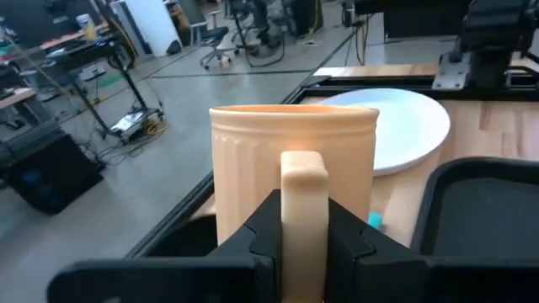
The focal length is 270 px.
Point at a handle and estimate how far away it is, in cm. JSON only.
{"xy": [304, 172], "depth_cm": 7.5}
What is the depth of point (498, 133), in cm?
41.3
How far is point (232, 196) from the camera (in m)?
0.117
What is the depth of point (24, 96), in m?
2.169
